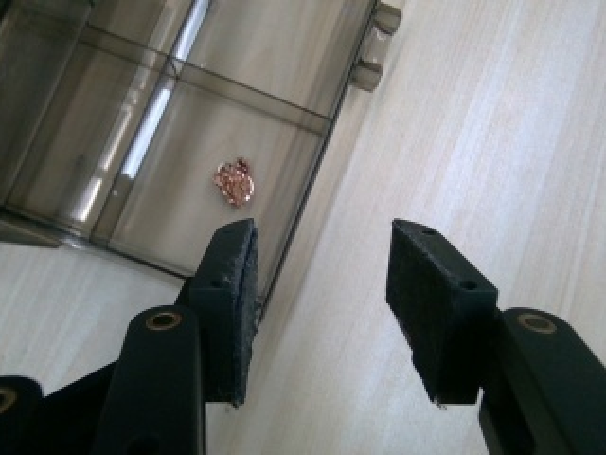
Question: How far back from the lens is the smoked plastic organizer box at column 142, row 143? Roughly is fine.
Answer: 166 millimetres.

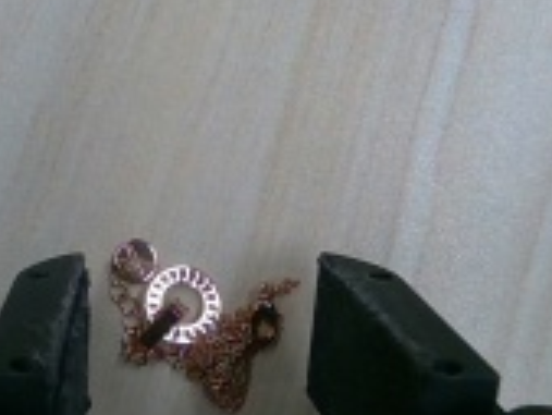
Question: How far back from the lens is pixel column 426, row 47? Roughly is fine.
Answer: 128 millimetres.

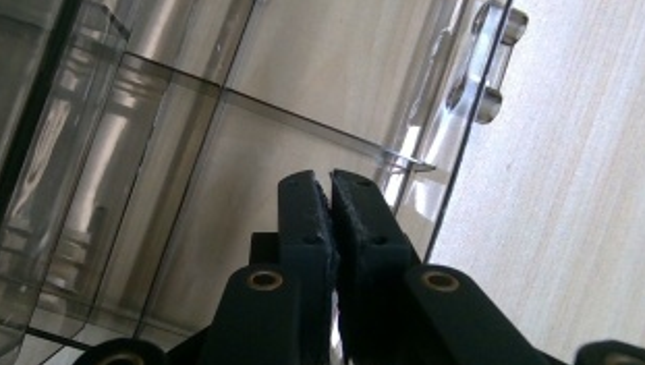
Question: How far back from the lens is pixel column 206, row 127? Roughly is fine.
Answer: 139 millimetres.

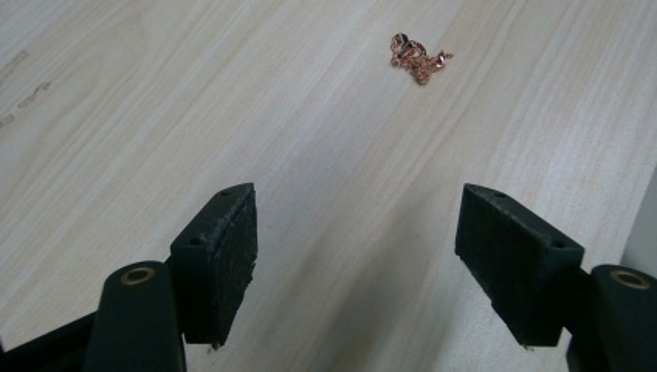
Question: How far back from the lens is pixel column 73, row 30? Roughly is fine.
Answer: 180 millimetres.

